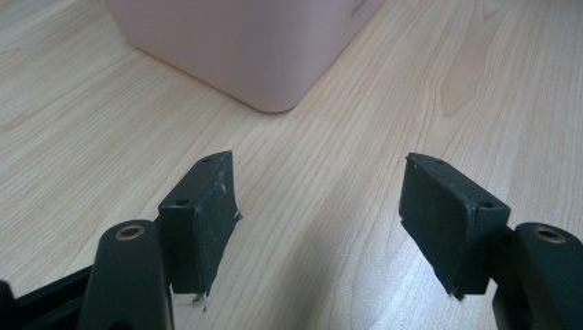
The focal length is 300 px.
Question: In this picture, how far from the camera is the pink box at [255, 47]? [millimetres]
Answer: That's 150 mm.

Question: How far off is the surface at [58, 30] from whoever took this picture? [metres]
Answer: Roughly 0.23 m.

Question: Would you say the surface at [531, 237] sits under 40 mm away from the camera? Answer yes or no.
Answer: No

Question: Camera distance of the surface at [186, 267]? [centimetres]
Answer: Approximately 7 cm.

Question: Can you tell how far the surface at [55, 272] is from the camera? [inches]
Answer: 5 in from the camera.

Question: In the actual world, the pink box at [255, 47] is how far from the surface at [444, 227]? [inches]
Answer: Close to 5 in.

